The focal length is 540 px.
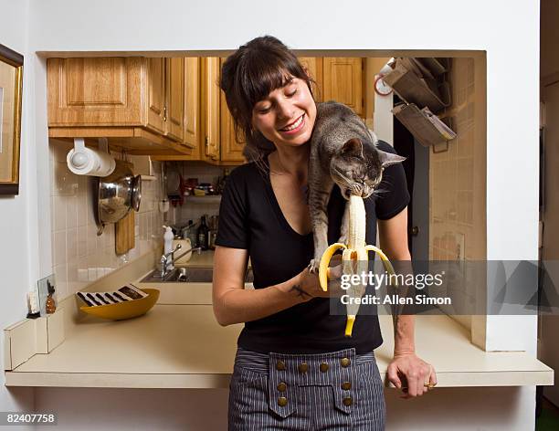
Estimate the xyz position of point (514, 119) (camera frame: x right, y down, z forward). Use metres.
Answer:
(0.64, -0.26, 1.47)

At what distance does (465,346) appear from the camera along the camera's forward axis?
158 cm

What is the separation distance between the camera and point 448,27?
144 cm

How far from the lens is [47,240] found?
5.10 feet

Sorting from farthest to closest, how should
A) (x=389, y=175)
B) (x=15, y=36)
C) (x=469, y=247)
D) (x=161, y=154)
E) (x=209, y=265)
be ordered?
(x=209, y=265) → (x=161, y=154) → (x=469, y=247) → (x=15, y=36) → (x=389, y=175)

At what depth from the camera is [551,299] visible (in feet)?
6.12

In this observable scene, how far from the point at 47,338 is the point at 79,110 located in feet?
2.15

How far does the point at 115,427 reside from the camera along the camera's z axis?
5.12 ft

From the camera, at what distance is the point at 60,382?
1380mm

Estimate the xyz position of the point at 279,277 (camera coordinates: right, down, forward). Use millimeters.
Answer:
(-1, 134, 1172)

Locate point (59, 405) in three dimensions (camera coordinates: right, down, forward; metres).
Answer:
(-0.63, 0.55, 1.55)

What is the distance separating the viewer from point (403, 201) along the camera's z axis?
1.20 m

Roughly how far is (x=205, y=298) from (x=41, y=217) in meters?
0.98

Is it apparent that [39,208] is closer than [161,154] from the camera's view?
Yes

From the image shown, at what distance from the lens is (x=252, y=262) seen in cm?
120

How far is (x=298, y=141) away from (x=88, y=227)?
3.94ft

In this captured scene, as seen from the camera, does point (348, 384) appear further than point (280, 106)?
Yes

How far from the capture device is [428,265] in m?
2.21

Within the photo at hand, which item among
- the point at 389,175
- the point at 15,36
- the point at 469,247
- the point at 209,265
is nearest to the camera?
the point at 389,175

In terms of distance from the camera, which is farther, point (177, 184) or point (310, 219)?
point (177, 184)

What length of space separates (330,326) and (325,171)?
40 cm

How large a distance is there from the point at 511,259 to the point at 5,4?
4.86 feet

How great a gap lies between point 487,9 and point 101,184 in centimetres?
139
